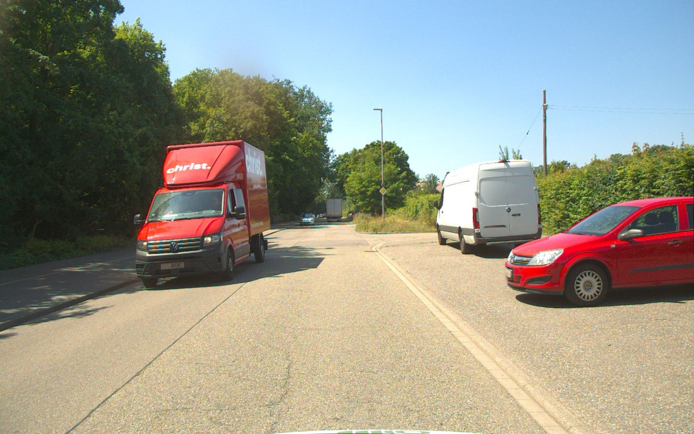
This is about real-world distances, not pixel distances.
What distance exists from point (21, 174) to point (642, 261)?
19.6 metres

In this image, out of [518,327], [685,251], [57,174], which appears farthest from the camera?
[57,174]

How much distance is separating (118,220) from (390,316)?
83.9ft

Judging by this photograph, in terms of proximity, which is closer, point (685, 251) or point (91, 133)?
point (685, 251)

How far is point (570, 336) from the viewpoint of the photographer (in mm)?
6732

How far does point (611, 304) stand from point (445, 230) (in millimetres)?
12893

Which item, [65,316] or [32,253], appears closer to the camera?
[65,316]

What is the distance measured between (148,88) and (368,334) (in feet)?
99.5

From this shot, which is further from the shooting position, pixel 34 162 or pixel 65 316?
pixel 34 162

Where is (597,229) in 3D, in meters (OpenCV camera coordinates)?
(3.79, 0.24, 9.02)

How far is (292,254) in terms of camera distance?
20203mm

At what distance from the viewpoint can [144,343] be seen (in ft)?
22.4

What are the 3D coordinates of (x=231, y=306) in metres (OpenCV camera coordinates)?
(-1.92, 1.41, 9.26)

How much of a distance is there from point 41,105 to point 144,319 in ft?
60.3

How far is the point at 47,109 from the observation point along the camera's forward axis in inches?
979

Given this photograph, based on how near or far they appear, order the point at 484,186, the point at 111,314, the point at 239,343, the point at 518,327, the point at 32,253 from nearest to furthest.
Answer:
the point at 239,343 → the point at 518,327 → the point at 111,314 → the point at 484,186 → the point at 32,253

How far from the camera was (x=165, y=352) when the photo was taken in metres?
6.39

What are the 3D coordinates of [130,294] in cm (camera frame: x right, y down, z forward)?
(-459, 159, 1206)

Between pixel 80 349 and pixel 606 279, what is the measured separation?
23.4 ft

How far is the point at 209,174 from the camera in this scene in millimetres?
14509

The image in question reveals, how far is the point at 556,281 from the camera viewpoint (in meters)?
8.56

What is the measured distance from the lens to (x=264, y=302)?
31.7 feet

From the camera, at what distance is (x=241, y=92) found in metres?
77.2
